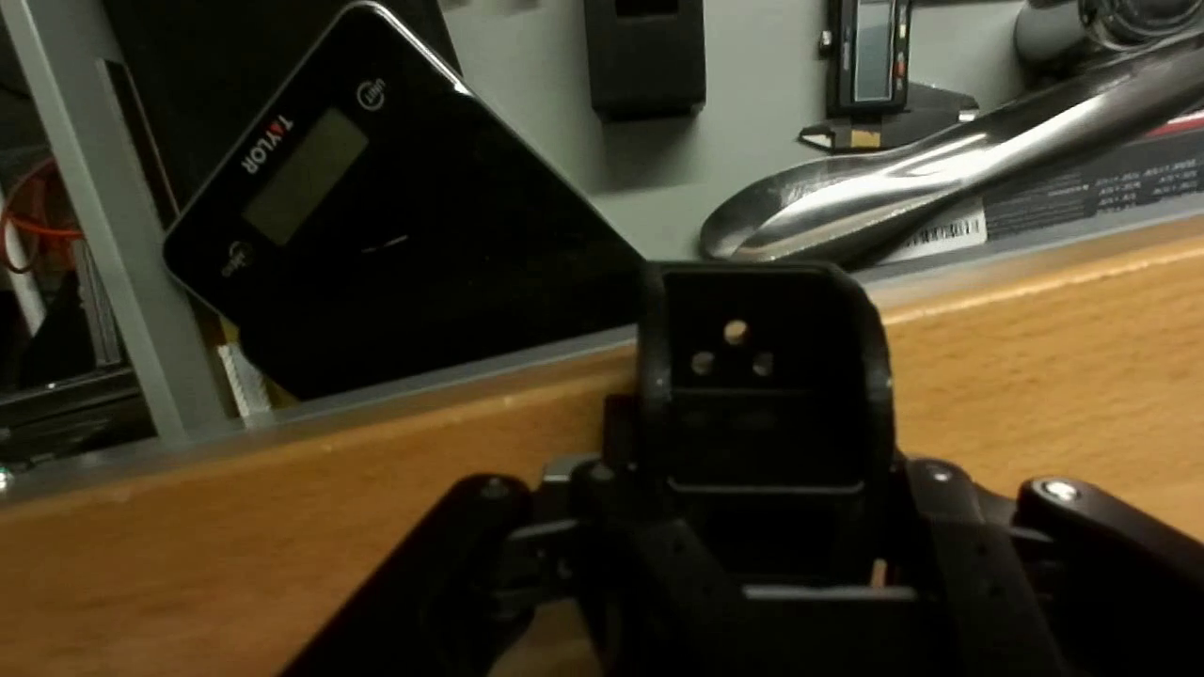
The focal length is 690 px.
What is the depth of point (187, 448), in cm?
23.4
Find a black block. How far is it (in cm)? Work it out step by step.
Position in the image: (647, 62)
Edges: (588, 62), (705, 57)
Size in pixels = sqrt((705 - 588)**2 + (62 - 57)**2) = 117 px
Real size ~ 4.5 cm
Depth = focal length * real size / size in pixels = 690 * 4.5 / 117 = 26.5 cm
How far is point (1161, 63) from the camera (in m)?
0.263
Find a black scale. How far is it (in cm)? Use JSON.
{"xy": [396, 236], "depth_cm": 28.9}
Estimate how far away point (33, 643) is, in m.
0.210
